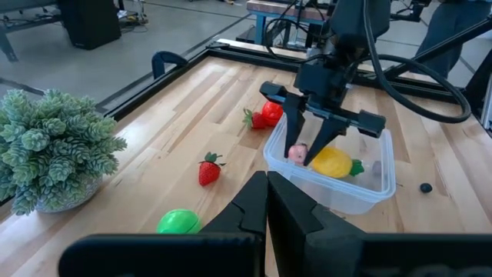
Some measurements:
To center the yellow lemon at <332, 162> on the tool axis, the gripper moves 111mm right and 97mm down.
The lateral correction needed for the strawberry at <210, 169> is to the left.
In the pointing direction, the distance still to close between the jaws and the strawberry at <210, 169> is 233mm.
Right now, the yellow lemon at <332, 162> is 273mm from the gripper tips.
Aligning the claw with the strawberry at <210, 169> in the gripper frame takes 66mm left and 109mm down.
